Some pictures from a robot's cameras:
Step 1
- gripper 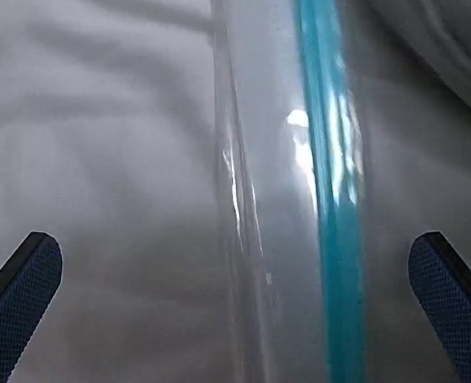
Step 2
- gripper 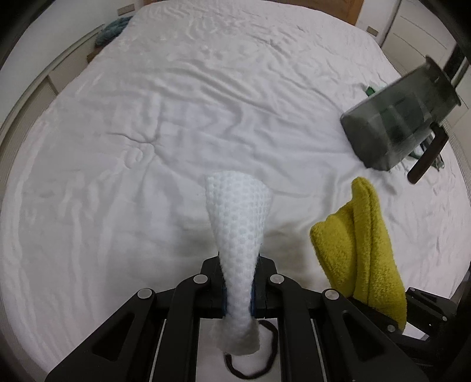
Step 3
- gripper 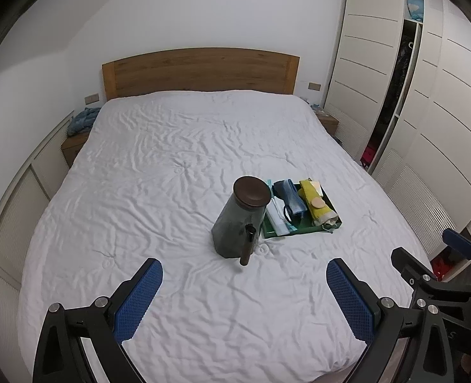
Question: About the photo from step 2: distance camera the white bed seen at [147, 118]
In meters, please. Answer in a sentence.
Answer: It's roughly 0.242 m from the lens.

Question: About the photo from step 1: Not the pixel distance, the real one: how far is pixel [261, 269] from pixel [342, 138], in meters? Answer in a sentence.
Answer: It comes to 0.050 m.

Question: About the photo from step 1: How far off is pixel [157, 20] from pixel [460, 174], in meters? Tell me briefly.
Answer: roughly 0.126 m

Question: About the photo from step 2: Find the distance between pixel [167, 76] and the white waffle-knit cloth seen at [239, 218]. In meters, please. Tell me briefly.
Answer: Roughly 0.351 m in a straight line.

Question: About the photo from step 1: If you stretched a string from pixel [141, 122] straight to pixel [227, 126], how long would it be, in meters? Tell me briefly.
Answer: Somewhere around 0.031 m.

